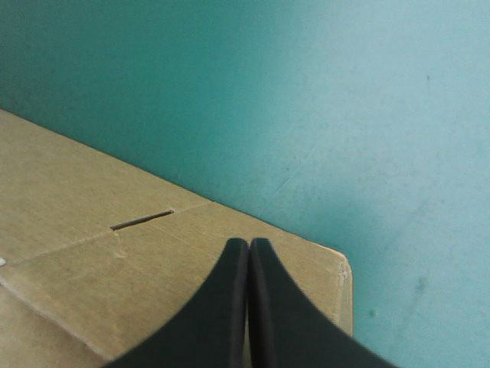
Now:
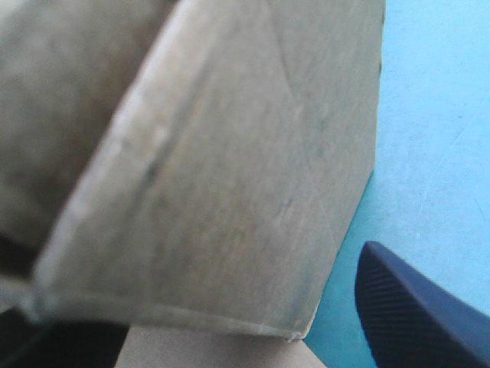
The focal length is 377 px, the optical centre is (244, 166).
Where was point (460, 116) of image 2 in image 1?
[289, 169]
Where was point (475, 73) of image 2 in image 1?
[310, 129]
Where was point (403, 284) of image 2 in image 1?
on the gripper
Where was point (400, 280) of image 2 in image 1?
on the gripper
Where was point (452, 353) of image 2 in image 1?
on the gripper
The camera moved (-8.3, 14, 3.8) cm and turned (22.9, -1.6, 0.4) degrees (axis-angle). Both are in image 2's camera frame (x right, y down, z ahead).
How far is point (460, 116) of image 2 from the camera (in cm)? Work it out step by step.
Match in image 1: (289, 169)
Lens distortion: small
Without the rotation = (289, 169) rotated by (-22.9, 1.6, -0.4) degrees = (305, 329)
Shift in y = 329 - 116 = 213 px
Pixels from centre = 329 - 166 = 163 px
Depth = (focal length × move down - pixels from centre × move ahead) / shift = (377 × 14 - 163 × 3.8) / 213 = (5278 - 619.4) / 213 = 4658.6 / 213 = 21.9 cm
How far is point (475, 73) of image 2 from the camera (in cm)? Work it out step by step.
Match in image 1: (310, 129)
Lens distortion: small
Without the rotation = (310, 129) rotated by (-22.9, 1.6, -0.4) degrees = (324, 283)
Shift in y = 283 - 73 = 210 px
Pixels from centre = 283 - 166 = 117 px
Depth = (focal length × move down - pixels from centre × move ahead) / shift = (377 × 14 - 117 × 3.8) / 210 = (5278 - 444.6) / 210 = 4833.4 / 210 = 23.0 cm
